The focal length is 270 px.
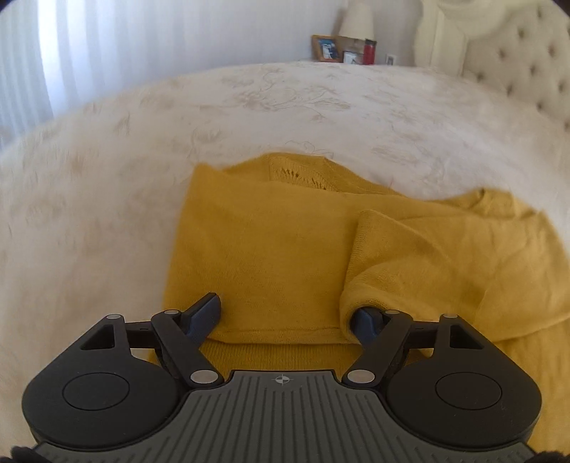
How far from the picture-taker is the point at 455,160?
295 millimetres

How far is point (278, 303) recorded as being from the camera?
142 mm

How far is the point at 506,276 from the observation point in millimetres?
165

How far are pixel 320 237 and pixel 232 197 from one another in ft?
0.23

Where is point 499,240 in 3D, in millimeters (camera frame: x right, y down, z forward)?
(203, 3, 186)

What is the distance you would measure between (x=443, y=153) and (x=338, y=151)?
0.539 ft

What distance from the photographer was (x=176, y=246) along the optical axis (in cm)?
16.0

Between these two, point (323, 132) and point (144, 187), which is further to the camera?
point (323, 132)

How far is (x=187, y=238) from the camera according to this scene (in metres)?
0.17

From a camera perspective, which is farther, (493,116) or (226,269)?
(493,116)

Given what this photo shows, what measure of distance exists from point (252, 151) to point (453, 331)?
246mm

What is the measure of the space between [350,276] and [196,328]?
9.2 cm

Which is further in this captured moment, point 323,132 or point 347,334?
point 323,132

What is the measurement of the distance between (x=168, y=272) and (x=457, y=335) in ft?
0.53

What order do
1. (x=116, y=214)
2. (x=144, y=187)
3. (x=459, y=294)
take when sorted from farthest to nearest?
(x=144, y=187) → (x=116, y=214) → (x=459, y=294)

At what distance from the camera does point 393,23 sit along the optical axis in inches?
38.96

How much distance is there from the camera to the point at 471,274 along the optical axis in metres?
0.16

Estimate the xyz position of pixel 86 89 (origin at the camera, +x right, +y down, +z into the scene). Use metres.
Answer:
(-0.763, -0.581, 0.696)

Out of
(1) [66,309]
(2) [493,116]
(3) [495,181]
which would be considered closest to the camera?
(1) [66,309]

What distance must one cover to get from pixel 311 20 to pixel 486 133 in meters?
1.19

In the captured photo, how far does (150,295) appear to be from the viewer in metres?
0.14

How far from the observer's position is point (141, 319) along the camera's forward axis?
0.13m

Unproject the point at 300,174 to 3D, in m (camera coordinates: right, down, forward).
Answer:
(0.015, -0.053, 0.217)
